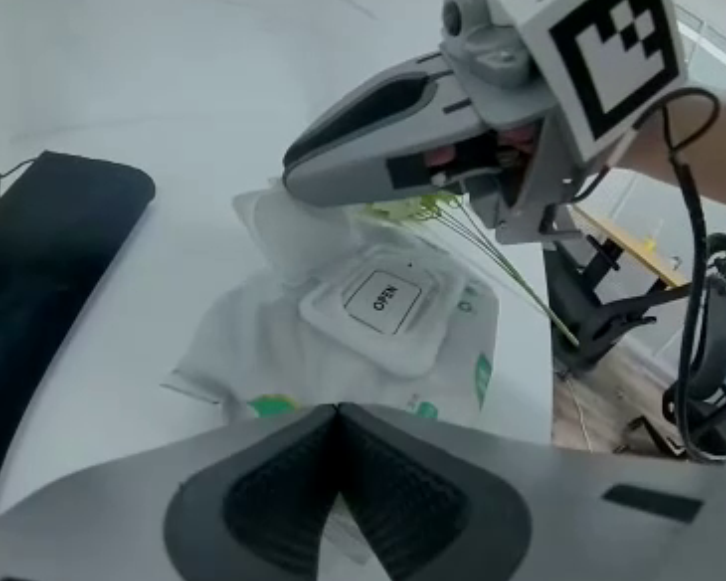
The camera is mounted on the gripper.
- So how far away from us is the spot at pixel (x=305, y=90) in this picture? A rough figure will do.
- Roughly 63 cm.
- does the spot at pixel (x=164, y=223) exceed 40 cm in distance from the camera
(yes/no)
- No.
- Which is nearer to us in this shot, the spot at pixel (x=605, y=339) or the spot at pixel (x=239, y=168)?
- The spot at pixel (x=239, y=168), it seems.
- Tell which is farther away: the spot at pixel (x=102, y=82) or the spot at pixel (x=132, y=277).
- It would be the spot at pixel (x=102, y=82).
